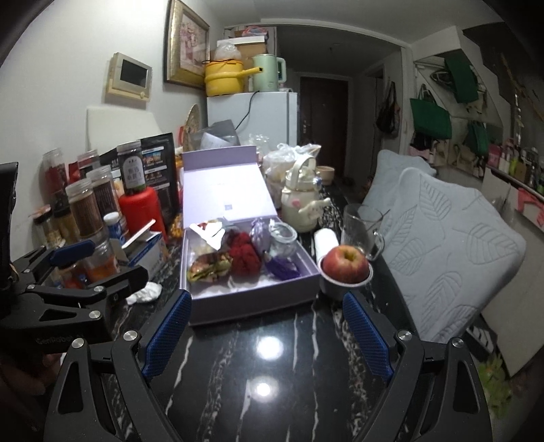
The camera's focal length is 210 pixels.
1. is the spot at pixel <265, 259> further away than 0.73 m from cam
no
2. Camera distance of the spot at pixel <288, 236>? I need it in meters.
0.415 m
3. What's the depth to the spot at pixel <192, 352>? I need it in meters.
0.253 m
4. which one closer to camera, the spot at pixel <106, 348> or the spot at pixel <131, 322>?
the spot at pixel <106, 348>
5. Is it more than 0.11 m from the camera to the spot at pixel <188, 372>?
yes
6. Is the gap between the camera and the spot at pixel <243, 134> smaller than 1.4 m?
yes
